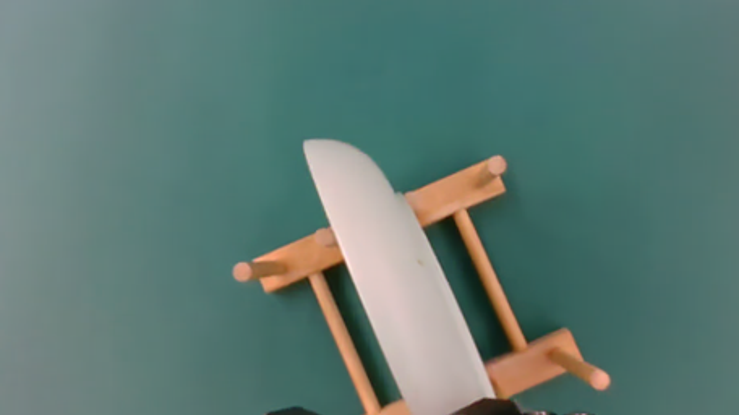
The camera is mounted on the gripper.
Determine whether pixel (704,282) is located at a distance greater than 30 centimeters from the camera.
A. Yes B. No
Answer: A
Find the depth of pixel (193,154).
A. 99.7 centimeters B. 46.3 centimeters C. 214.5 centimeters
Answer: B
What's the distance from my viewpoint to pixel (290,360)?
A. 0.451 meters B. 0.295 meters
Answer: A
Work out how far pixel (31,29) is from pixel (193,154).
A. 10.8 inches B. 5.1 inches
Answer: B
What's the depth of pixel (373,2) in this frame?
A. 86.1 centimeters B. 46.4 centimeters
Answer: B
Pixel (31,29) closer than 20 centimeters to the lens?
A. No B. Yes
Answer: A
